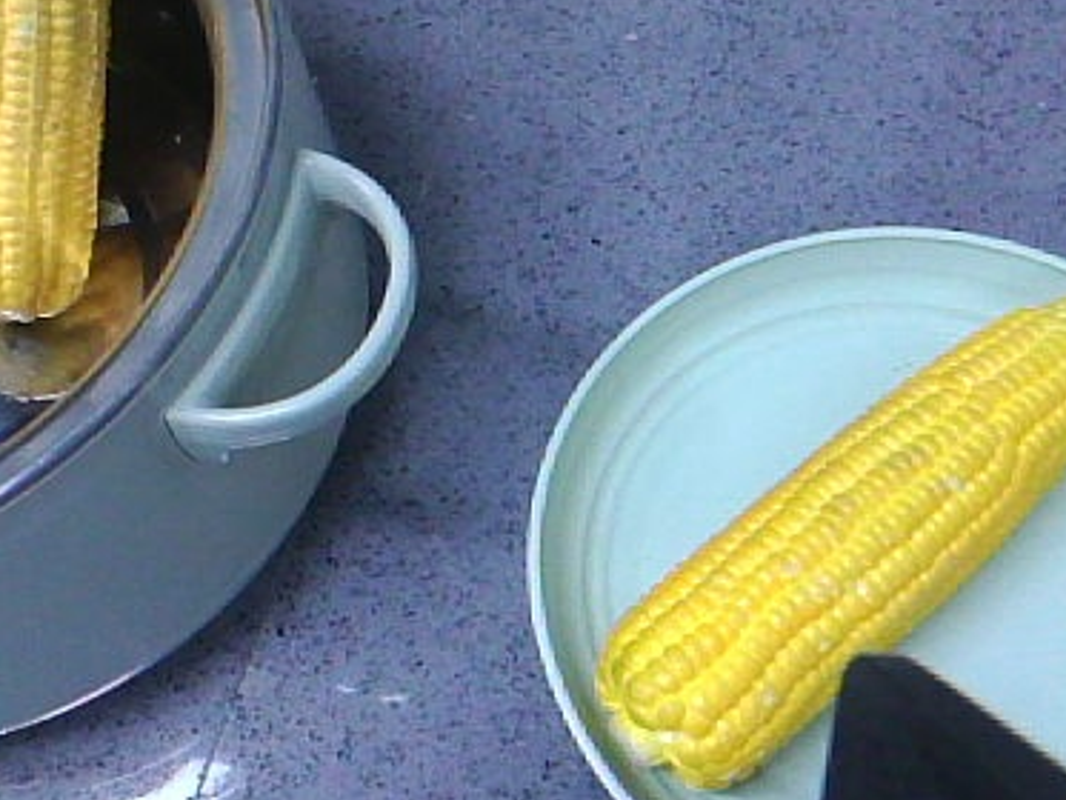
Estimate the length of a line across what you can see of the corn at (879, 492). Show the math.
Actual size ≈ 4.5 cm
Edges: (832, 440), (960, 582)
Size in the image = √((960 - 832)² + (582 - 440)²) = 191 px
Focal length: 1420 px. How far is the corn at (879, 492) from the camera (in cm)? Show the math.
Distance from the camera = focal length × actual size / size in the image = 1420 × 4.5 / 191 = 33.5 cm
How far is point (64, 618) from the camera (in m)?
0.33
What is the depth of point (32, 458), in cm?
28.7
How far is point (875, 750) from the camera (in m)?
0.11
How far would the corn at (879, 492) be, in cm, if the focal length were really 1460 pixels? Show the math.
Distance from the camera = focal length × actual size / size in the image = 1460 × 4.5 / 191 = 34.4 cm
